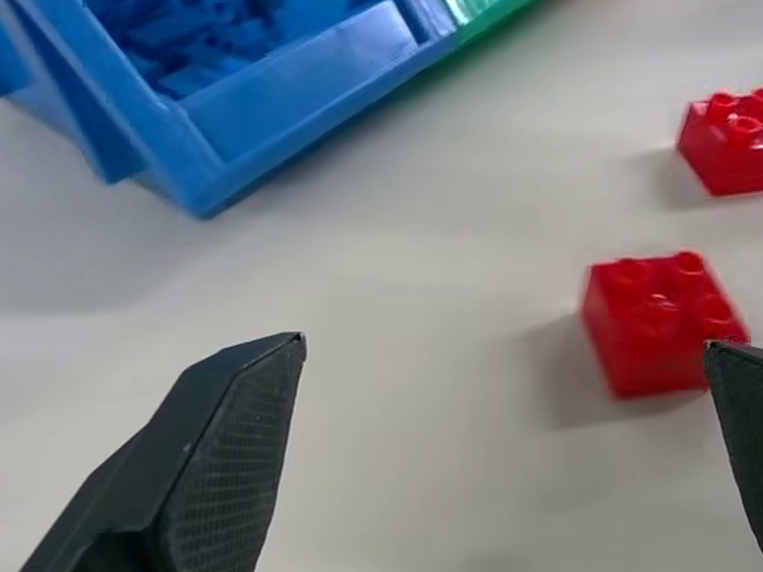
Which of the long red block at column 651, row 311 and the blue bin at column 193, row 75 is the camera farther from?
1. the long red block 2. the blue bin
2
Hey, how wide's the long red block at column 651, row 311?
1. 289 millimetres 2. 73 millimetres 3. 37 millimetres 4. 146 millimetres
3
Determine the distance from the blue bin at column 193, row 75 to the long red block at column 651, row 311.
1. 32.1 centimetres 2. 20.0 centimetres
2
